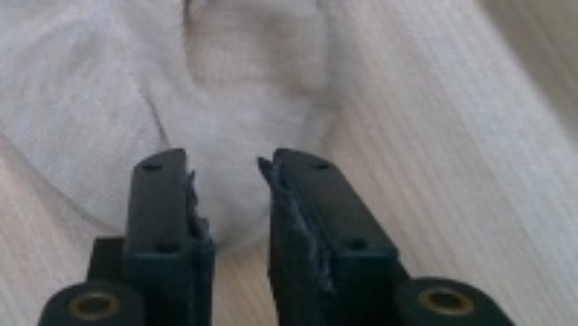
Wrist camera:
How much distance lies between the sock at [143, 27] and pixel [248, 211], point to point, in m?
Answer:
0.050 metres.
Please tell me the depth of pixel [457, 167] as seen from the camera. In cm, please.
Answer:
14.9 centimetres.
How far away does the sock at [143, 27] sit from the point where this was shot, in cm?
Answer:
14.5 centimetres.
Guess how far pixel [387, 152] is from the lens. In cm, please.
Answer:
14.8 centimetres.
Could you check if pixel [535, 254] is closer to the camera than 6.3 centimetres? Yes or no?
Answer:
No.
